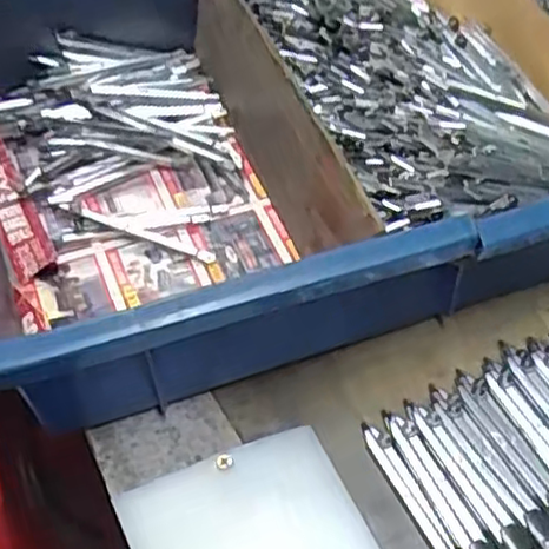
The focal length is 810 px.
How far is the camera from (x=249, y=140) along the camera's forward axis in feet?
1.608

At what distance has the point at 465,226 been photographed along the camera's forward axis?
0.351 meters

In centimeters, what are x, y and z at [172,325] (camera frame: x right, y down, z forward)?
(-3.9, 2.1, 32.6)

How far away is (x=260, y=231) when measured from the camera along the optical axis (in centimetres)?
45.9

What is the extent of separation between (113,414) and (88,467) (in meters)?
0.363

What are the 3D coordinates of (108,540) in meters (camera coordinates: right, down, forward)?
(-0.154, 0.249, 0.749)

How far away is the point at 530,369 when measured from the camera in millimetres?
376

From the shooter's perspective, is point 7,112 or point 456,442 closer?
point 456,442

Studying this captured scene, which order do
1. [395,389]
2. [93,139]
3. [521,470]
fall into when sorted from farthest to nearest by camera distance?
[93,139]
[395,389]
[521,470]

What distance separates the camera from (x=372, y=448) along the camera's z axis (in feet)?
1.188

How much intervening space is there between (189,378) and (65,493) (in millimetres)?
406

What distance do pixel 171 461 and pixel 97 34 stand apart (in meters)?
0.263

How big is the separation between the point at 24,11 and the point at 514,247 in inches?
13.13

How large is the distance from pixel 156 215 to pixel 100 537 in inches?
16.00

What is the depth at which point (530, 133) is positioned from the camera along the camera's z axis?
0.398 m

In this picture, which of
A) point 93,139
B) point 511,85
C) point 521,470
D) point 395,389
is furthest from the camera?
point 93,139

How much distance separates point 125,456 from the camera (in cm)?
36.9

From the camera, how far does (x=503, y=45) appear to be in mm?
450

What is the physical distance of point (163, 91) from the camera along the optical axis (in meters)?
0.511

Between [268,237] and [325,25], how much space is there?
0.390ft

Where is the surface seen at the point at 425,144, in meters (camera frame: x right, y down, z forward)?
(0.073, -0.061, 0.390)

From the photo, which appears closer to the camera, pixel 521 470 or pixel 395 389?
pixel 521 470
